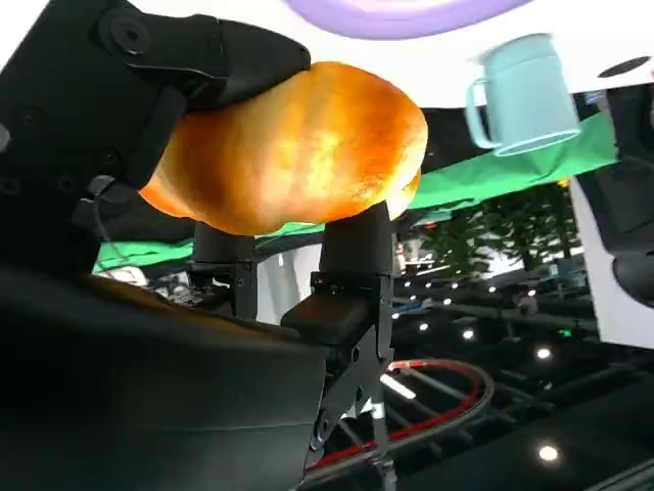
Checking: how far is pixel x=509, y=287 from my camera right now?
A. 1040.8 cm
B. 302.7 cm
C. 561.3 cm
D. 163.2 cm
C.
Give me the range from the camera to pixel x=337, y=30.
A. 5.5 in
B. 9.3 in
B.
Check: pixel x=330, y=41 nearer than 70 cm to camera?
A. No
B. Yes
B.
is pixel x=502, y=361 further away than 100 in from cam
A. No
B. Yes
B.
